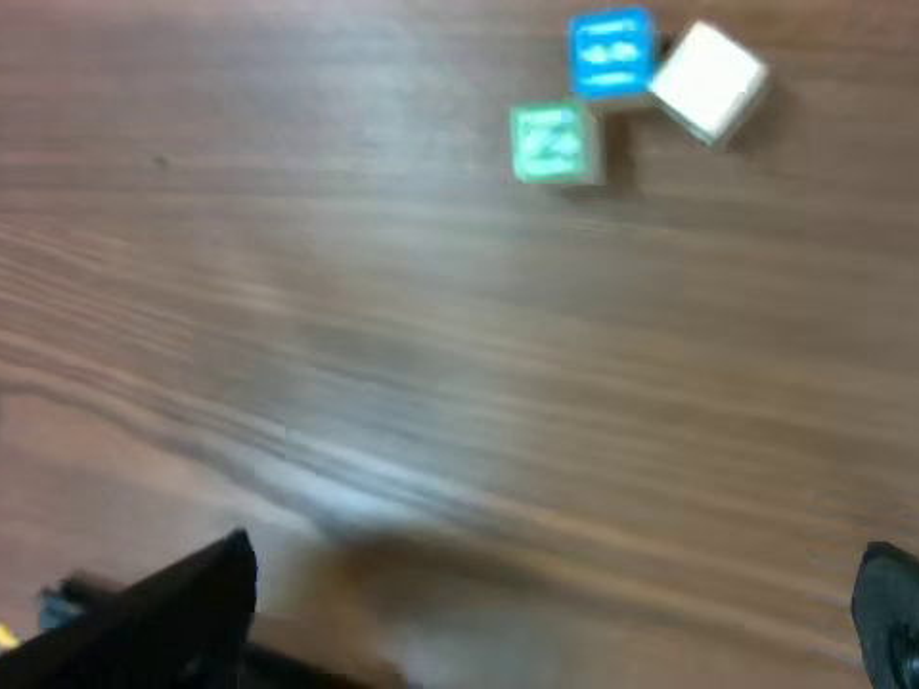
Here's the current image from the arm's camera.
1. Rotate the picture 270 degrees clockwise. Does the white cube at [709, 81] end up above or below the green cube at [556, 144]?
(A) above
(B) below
A
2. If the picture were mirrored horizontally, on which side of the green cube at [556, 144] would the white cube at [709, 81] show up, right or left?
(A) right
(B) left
B
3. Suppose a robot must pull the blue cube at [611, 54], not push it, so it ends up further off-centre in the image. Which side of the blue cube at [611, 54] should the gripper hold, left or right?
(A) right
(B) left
A
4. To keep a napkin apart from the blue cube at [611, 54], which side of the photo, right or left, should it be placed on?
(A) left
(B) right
A
